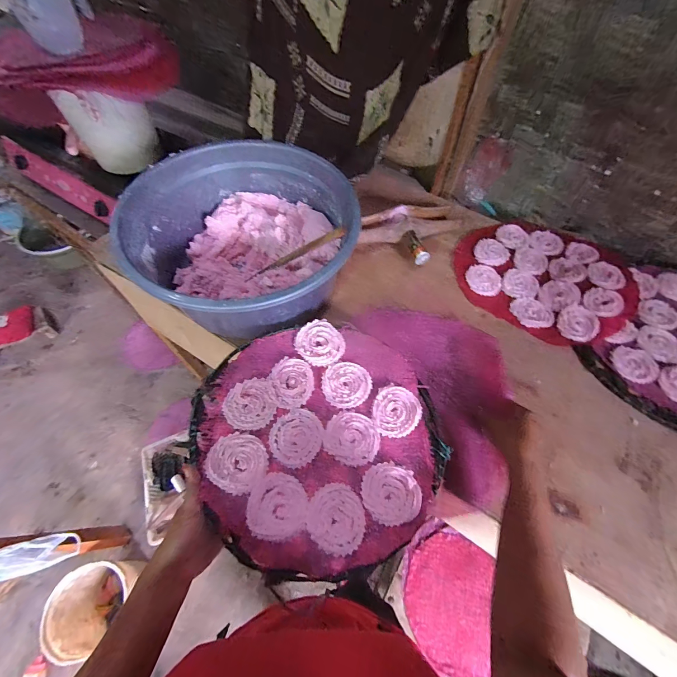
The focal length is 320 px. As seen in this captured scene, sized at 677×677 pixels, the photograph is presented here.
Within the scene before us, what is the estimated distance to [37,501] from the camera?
135.5cm

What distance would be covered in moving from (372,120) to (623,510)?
0.866m

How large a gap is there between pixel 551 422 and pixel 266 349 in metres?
0.508

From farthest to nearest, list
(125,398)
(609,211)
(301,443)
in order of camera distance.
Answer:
(125,398) > (609,211) > (301,443)

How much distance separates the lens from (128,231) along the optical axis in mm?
543

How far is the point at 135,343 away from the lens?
1.685 m

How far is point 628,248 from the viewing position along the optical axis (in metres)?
0.839

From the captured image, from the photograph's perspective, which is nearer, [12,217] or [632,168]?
[632,168]

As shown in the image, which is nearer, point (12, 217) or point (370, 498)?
point (370, 498)

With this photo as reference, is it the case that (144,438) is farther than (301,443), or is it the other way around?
(144,438)

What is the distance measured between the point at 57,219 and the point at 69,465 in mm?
1056

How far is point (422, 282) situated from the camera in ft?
2.339

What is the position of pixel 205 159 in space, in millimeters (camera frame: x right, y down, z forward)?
(-267, -358, 639)

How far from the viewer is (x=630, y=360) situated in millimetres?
599

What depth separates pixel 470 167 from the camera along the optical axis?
0.907 m

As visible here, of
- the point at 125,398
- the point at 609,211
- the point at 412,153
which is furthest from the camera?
the point at 125,398

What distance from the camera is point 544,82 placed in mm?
717

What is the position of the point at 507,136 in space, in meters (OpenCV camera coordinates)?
(0.438, -0.521, 0.824)

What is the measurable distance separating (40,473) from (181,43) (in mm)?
1819

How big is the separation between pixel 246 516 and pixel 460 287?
0.590m

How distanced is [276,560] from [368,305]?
0.473 metres

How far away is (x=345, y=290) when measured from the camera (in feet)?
2.267

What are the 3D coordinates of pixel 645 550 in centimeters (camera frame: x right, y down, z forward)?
(43.2, 29.9, 44.7)
